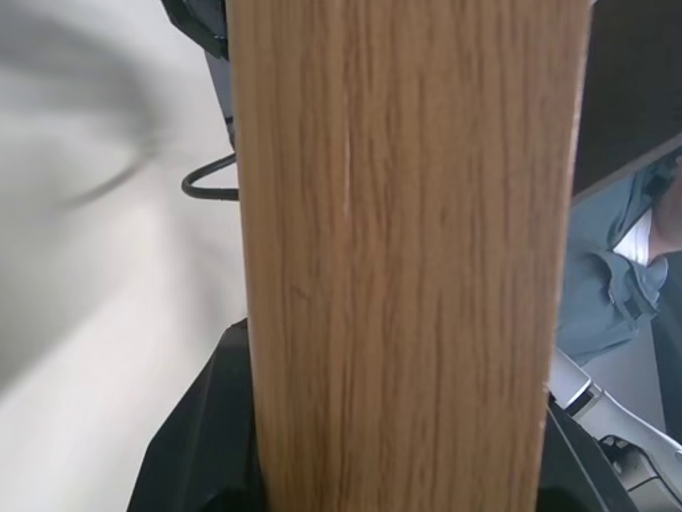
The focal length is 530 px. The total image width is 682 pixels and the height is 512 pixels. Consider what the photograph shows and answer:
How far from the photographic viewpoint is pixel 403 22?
0.049 m

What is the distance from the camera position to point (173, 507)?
51 millimetres

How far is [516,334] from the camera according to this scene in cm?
5.2

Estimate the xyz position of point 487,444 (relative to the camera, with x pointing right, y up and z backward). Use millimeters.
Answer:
(15, -19, -53)

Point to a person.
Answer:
(679, 226)

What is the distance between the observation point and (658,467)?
327mm

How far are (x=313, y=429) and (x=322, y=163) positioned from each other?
26mm

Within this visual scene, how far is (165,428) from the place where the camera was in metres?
0.063

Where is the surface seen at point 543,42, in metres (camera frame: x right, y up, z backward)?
(0.018, 0.020, -0.050)

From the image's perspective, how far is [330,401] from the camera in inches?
2.03

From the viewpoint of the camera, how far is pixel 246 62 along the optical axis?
51 millimetres

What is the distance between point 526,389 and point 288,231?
0.028 metres

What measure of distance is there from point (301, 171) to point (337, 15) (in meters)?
0.014

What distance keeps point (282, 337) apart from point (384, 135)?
21mm

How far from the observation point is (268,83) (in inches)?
1.97
